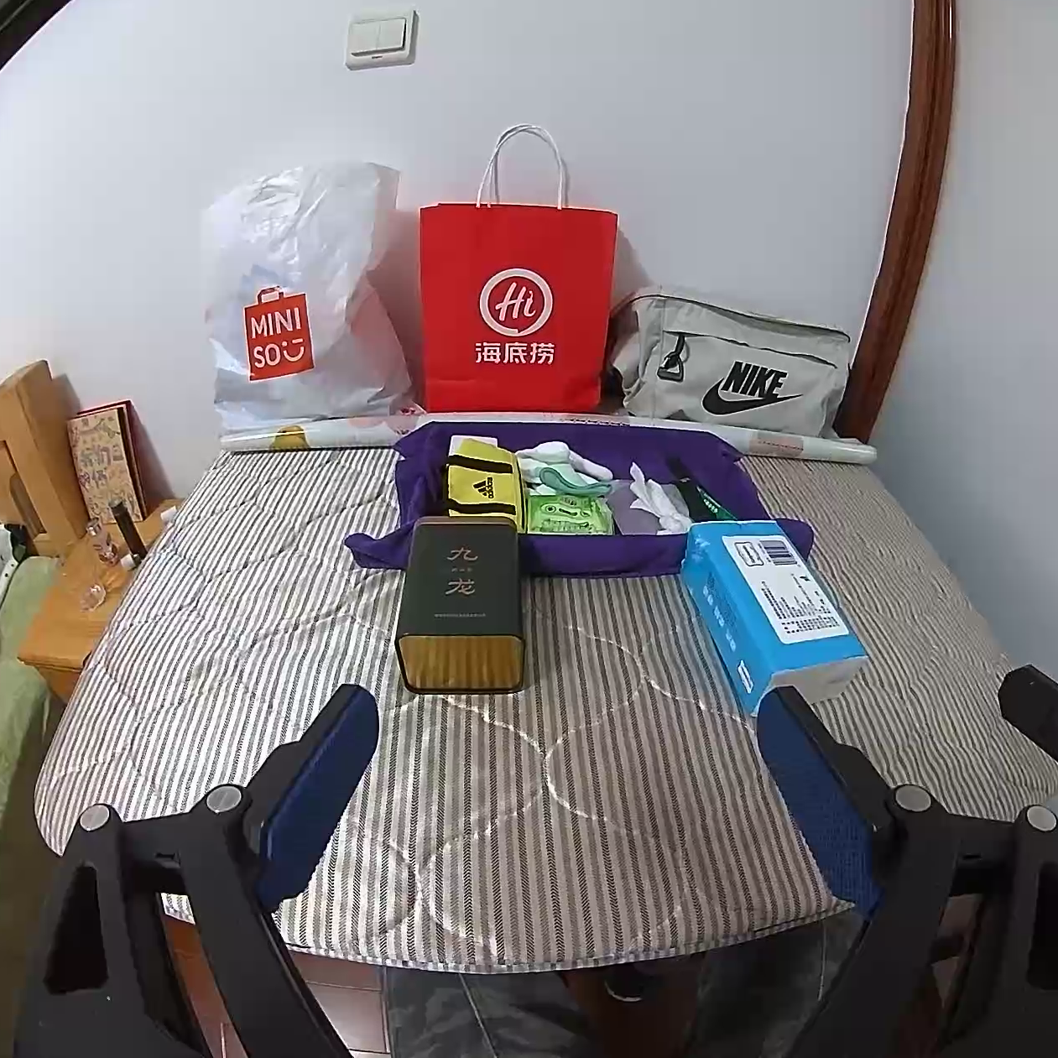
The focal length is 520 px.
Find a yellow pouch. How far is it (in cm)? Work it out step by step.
Location: (481, 488)
Endpoints: (446, 472), (523, 491)
Span in pixels = √((523 − 446)² + (491 − 472)²) = 79 px
True span ≈ 7.1 cm
Distance = focal length × true span / span in pixels = 520 × 7.1 / 79 = 46.7 cm
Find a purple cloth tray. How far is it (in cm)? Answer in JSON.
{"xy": [383, 548], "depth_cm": 40.3}
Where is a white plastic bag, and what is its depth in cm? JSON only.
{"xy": [300, 304], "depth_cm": 45.9}
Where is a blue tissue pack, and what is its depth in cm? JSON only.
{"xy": [770, 614], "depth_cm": 33.9}
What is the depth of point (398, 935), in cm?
20.9
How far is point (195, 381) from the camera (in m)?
0.629
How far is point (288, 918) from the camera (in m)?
0.201
